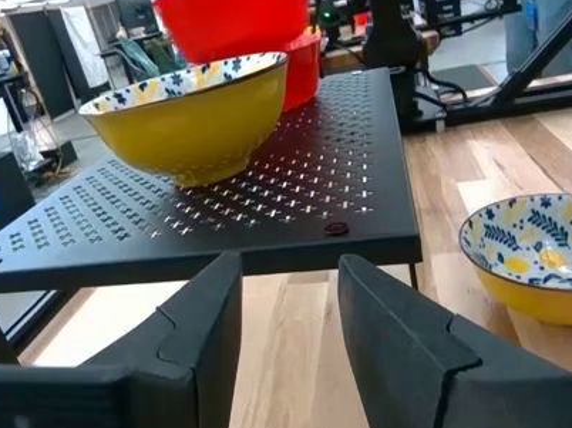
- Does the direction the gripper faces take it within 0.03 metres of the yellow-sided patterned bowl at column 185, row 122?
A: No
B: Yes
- A
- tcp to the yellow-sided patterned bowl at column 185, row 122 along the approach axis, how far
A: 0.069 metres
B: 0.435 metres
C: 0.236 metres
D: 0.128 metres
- D
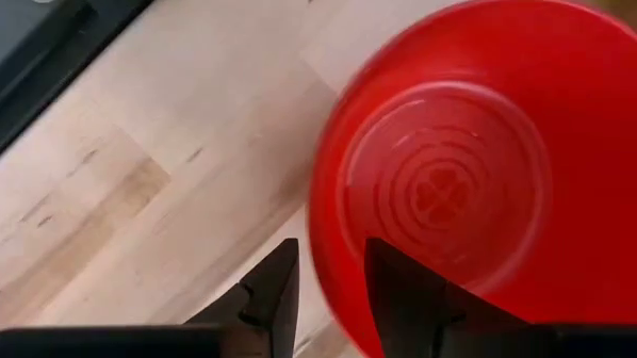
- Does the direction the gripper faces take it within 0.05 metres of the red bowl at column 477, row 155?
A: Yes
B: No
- B
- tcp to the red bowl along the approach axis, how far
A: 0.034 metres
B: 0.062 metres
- A
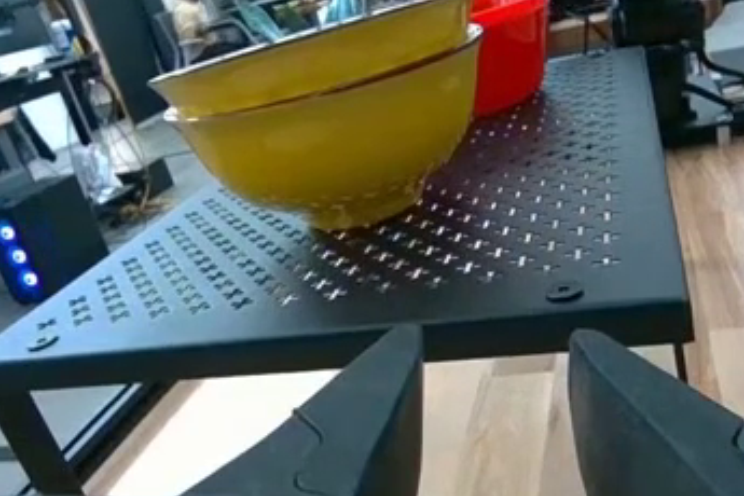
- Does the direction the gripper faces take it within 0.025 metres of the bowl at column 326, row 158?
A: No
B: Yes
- A
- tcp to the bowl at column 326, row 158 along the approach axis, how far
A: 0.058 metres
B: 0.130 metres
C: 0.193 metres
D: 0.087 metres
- B
